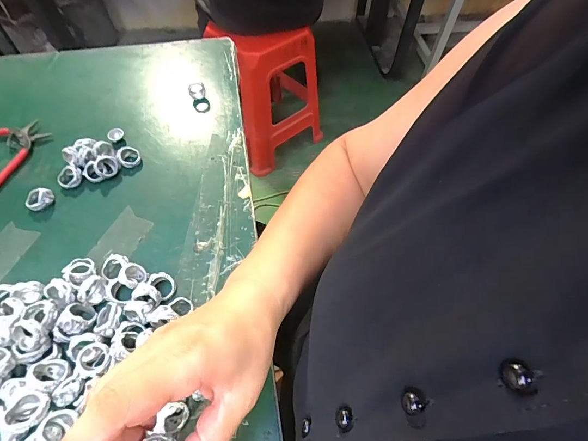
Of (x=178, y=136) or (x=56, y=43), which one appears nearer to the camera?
(x=178, y=136)

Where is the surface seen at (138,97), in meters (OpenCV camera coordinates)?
(-0.232, -0.184, 0.487)

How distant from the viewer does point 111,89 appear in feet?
1.60

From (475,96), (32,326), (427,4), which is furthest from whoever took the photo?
(427,4)

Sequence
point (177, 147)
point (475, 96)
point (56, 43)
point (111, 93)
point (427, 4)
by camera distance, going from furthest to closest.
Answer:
point (427, 4), point (56, 43), point (111, 93), point (177, 147), point (475, 96)

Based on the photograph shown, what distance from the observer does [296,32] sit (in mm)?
1130

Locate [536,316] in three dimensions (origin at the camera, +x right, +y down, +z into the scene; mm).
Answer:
(97, 38, 131)

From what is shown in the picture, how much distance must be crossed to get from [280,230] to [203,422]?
0.14 m

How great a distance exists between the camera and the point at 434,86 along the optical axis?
0.877 ft

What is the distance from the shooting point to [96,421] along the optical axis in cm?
13.9

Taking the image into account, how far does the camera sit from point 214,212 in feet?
1.25

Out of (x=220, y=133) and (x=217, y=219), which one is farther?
(x=220, y=133)

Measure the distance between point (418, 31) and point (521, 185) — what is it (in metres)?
2.07

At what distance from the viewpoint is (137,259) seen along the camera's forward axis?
1.132ft

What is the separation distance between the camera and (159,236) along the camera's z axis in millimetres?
362

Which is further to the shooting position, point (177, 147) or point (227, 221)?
point (177, 147)

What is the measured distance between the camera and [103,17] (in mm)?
1687

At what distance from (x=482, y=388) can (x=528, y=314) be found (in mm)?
35

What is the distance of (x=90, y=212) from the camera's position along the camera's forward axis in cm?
37.7

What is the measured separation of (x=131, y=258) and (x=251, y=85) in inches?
35.27

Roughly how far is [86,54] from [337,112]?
4.079 feet

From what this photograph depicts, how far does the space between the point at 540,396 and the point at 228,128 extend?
432 millimetres

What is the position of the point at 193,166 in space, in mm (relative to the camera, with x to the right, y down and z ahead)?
(-127, -68, 415)
